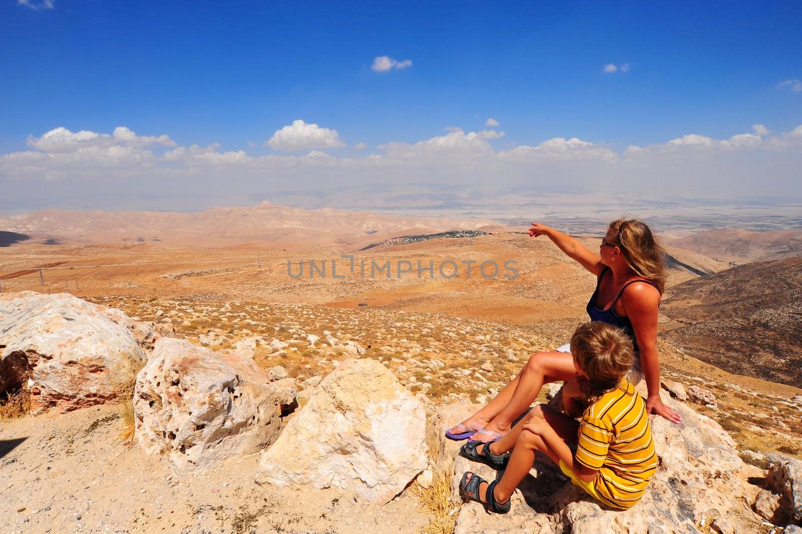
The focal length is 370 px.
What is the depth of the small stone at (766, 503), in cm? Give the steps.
Edge pixels: (772, 492), (762, 517)
True size ≈ 22.1 cm
Size in the image = √((772 − 762)² + (517 − 492)²) = 27 px
Depth = focal length × true size / size in the image = 370 × 22.1 / 27 = 302.9 cm
